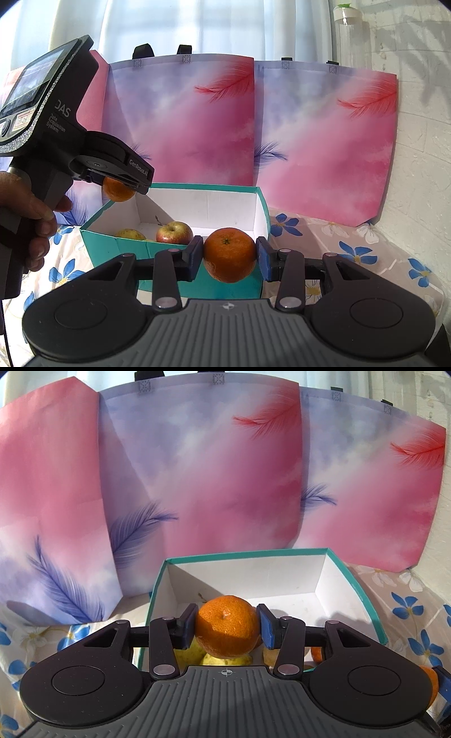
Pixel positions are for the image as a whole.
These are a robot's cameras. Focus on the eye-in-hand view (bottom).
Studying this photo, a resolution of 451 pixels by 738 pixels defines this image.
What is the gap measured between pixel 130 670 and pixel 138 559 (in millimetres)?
346

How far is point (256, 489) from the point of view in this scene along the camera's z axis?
38.5 centimetres

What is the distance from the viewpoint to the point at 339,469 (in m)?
0.381

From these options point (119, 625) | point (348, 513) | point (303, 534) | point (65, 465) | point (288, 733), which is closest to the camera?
point (288, 733)

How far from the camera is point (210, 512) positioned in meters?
0.385

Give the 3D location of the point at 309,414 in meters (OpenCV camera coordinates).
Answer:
(0.175, -0.298, 0.338)

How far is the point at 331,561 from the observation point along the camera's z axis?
1.060ft

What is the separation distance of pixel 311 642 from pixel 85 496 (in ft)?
1.117

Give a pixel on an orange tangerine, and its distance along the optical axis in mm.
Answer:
[226, 624], 111 mm

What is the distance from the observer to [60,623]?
1.055 ft

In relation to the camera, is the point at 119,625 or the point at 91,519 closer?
the point at 119,625

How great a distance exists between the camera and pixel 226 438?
12.46 inches

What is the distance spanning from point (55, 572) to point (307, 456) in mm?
549

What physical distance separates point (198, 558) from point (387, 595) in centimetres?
41.4

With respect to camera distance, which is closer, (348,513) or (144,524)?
(144,524)

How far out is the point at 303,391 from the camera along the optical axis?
31.2 cm

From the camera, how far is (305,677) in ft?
0.200

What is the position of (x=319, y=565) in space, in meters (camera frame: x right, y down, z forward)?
(0.170, 0.015, 0.353)
